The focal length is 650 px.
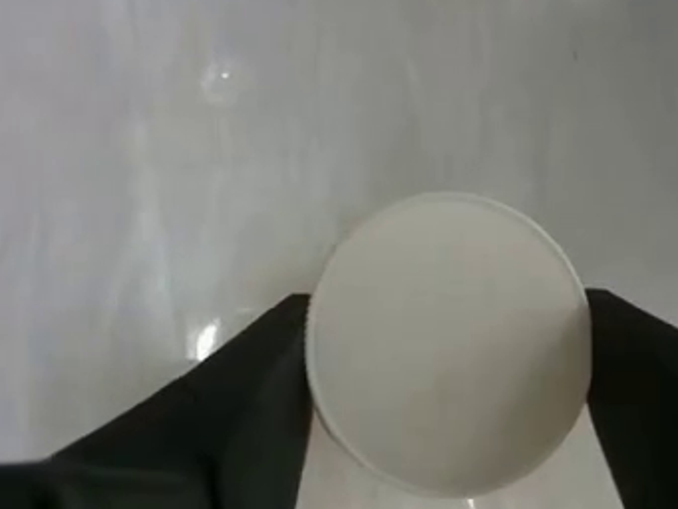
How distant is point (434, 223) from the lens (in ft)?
0.332

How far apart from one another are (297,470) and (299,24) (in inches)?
4.78

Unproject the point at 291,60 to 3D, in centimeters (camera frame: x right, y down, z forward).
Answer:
(-1.2, -5.2, 17.1)

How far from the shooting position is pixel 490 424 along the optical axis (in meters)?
0.095

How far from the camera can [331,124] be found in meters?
0.169

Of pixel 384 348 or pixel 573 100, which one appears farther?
pixel 573 100

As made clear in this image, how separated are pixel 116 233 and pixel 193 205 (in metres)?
0.020

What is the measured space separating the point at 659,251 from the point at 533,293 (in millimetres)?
89

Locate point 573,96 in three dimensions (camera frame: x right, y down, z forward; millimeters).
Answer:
(65, -44, 172)

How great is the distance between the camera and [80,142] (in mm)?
168

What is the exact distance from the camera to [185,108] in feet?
0.555

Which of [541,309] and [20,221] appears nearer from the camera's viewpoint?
[541,309]

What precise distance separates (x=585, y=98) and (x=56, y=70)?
0.462 ft

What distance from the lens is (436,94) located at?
0.561 feet

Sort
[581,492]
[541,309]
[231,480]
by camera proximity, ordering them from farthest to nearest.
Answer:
[581,492], [541,309], [231,480]

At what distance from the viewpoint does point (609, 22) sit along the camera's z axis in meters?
0.175

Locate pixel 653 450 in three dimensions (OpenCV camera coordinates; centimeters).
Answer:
(3.9, 2.5, 7.8)

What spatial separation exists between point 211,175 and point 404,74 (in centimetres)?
5.8

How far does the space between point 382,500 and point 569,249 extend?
7.9 centimetres

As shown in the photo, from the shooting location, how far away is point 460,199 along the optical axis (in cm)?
10.2

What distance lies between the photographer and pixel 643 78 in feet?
0.566

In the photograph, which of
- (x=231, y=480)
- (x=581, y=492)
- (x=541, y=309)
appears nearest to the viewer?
(x=231, y=480)

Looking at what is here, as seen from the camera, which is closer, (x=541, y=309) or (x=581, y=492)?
(x=541, y=309)
